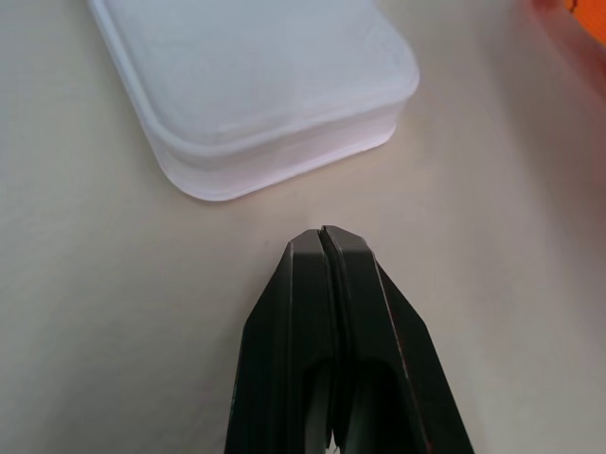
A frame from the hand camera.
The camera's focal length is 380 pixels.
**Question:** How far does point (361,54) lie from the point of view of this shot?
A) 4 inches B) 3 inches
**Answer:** A

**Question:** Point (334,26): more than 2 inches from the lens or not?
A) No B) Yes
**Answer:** B

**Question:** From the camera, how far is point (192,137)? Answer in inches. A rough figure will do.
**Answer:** 3 inches.

